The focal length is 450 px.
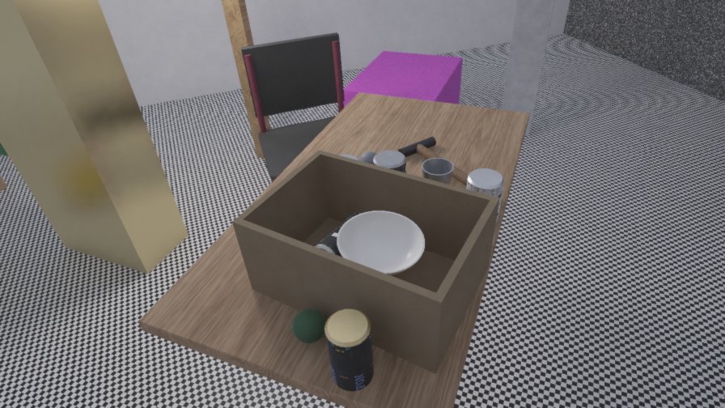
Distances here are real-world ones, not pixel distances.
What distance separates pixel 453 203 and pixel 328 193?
0.29 metres

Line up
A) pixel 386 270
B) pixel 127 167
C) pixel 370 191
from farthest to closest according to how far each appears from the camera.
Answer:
pixel 127 167 > pixel 370 191 > pixel 386 270

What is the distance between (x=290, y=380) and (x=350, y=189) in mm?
391

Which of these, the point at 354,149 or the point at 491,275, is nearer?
the point at 354,149

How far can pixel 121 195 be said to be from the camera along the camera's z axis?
1.84 metres

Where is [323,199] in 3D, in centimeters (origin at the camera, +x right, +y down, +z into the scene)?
(-8.6, -1.0, 98.8)

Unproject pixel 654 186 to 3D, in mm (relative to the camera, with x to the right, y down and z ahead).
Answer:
(1525, -91, 2364)

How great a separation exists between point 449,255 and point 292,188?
0.34 metres

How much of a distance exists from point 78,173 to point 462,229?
160.3cm

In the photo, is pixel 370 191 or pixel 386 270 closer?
pixel 386 270

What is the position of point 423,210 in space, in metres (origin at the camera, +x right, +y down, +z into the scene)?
(0.117, 0.012, 0.868)

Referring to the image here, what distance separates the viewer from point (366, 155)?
44.69 inches

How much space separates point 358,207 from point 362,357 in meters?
0.38

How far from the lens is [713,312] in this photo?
172.3cm

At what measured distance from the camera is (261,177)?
2.63m

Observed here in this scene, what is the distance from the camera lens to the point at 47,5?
1433 mm

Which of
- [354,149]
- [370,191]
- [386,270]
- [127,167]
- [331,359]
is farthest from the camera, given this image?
[127,167]

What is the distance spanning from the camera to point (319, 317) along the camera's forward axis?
74.8 centimetres

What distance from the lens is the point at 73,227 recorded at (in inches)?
81.39

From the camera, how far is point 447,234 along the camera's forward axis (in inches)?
34.29

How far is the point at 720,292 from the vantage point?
1797mm

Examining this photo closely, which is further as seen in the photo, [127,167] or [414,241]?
[127,167]

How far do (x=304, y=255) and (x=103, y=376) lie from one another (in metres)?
1.38
